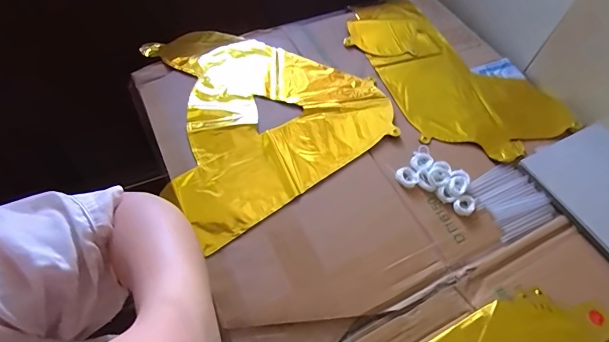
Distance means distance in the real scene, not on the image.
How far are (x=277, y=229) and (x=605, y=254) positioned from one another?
392mm

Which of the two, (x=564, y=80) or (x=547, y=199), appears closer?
(x=547, y=199)

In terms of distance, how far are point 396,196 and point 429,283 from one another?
0.367 feet

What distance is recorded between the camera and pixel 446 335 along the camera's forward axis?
375mm

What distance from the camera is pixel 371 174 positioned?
477mm

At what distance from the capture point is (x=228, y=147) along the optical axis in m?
0.485

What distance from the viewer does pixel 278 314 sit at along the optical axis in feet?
1.244

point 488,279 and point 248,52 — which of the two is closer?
point 488,279

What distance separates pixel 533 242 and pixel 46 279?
489 mm

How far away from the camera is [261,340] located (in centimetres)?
37.0

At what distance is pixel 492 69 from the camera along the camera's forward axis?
61.5cm

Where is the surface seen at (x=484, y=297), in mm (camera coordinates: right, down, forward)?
(196, 138, 399)

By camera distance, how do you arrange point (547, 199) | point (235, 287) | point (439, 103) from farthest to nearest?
point (439, 103) > point (547, 199) > point (235, 287)

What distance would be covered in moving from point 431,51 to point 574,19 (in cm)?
20.0

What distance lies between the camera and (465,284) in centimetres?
40.7

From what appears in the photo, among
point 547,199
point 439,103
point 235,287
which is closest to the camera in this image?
point 235,287

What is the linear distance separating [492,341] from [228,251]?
0.290 m

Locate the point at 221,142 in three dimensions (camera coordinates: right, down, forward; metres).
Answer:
(-0.110, -0.038, 0.488)

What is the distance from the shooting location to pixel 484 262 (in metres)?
0.424

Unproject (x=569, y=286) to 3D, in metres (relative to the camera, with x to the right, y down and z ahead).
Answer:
(0.297, 0.130, 0.411)

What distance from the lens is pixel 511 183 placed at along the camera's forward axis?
0.483m

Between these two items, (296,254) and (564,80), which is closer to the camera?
(296,254)

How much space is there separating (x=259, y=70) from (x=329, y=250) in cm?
31.0
